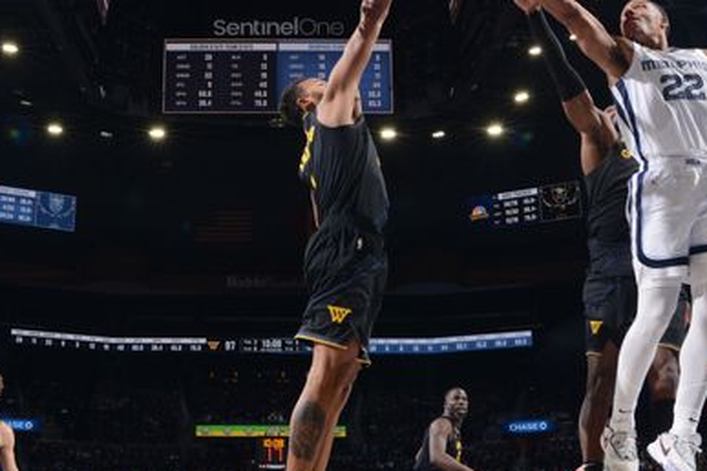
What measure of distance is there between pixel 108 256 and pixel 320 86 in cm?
2547

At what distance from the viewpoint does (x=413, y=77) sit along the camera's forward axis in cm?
2183

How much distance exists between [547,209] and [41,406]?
606 inches

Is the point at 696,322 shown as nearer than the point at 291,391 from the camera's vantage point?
Yes

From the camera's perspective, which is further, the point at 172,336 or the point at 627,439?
the point at 172,336

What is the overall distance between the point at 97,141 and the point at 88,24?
799 cm

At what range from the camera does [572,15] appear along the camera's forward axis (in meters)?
4.91

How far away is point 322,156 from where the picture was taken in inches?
192

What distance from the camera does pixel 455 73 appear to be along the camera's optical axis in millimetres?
20773

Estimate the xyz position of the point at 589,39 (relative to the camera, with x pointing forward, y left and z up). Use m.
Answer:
(4.89, -1.09, 0.92)

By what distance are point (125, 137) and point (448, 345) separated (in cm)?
1117

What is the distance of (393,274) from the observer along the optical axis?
29910 millimetres

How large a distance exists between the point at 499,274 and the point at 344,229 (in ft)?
84.5

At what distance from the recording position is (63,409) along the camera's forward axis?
30.2m

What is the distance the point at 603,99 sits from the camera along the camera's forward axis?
75.0 feet

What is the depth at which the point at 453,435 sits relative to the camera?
368 inches

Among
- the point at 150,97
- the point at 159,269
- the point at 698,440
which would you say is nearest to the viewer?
the point at 698,440

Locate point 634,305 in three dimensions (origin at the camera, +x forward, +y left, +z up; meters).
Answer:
(6.07, -1.59, -0.40)

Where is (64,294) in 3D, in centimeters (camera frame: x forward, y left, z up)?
(2994, 849, -175)

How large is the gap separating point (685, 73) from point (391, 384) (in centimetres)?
2818

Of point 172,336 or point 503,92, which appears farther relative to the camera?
point 172,336

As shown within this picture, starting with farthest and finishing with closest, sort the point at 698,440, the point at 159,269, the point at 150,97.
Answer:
the point at 159,269 > the point at 150,97 > the point at 698,440

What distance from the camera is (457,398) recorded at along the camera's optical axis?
8.87m
